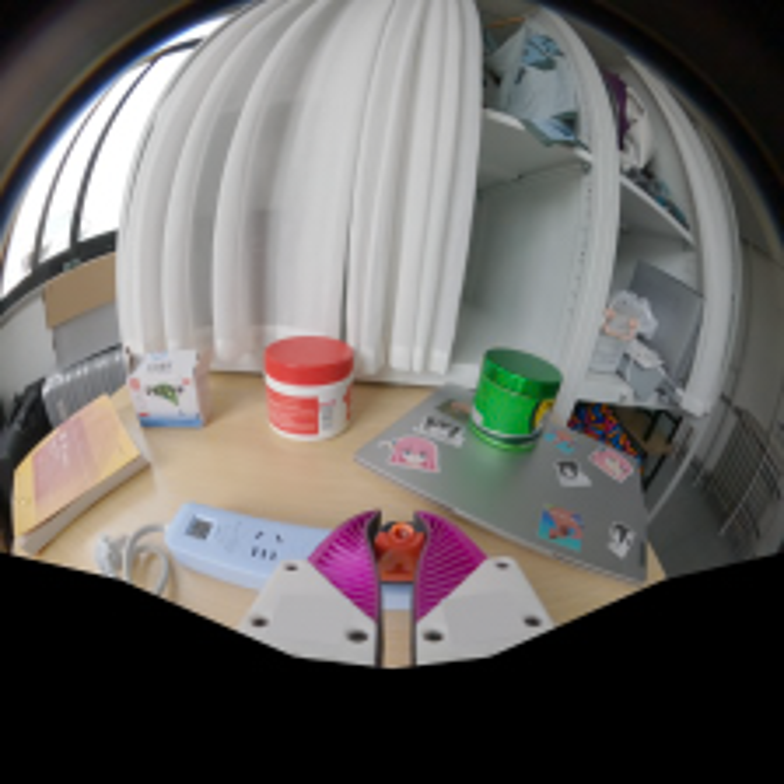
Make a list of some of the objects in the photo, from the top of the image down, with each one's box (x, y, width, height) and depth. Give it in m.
- white shelf: [476, 108, 116, 81], 0.421 m
- white jar with red lid: [266, 336, 88, 105], 0.284 m
- white power strip: [626, 340, 39, 28], 0.473 m
- green jar: [472, 350, 92, 102], 0.289 m
- small white box: [126, 350, 84, 77], 0.274 m
- white shelf: [578, 371, 94, 39], 0.475 m
- silver laptop: [357, 385, 291, 196], 0.250 m
- white power strip: [164, 504, 165, 84], 0.158 m

